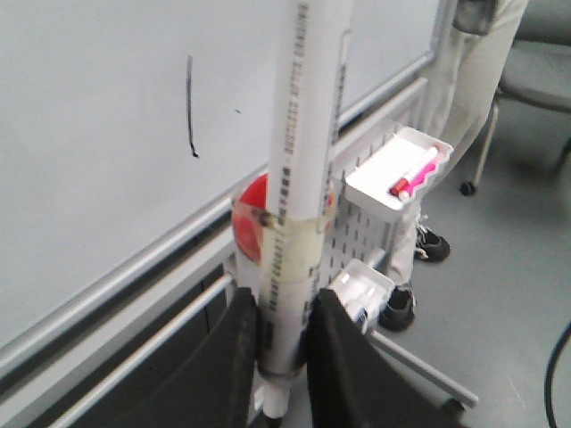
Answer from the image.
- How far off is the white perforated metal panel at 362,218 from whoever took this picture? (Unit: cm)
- 74.8 cm
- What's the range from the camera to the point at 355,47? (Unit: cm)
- 46.7 cm
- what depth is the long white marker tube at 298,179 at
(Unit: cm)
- 9.6 cm
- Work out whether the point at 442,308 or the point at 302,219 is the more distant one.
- the point at 442,308
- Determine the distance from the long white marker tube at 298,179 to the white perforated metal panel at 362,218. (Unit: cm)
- 66.6 cm
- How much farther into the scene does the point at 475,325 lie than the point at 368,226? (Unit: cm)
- 46.5 cm
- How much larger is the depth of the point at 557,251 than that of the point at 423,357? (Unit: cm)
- 32.1 cm
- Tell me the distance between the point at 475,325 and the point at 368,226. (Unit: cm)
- 68.1 cm
